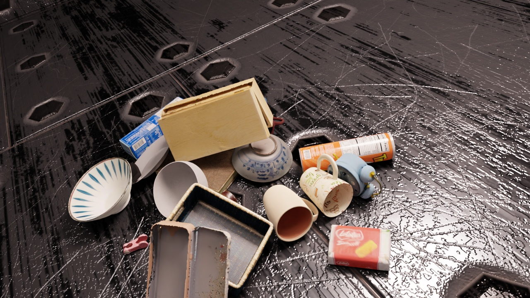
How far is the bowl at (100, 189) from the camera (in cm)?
92.7
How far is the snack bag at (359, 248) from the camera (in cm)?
72.1
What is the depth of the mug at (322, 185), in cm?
80.7
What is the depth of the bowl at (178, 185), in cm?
87.7
